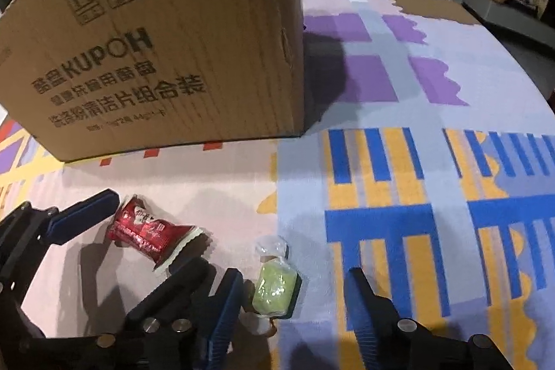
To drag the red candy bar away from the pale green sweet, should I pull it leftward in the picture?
yes
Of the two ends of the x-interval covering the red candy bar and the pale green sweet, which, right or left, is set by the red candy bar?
left
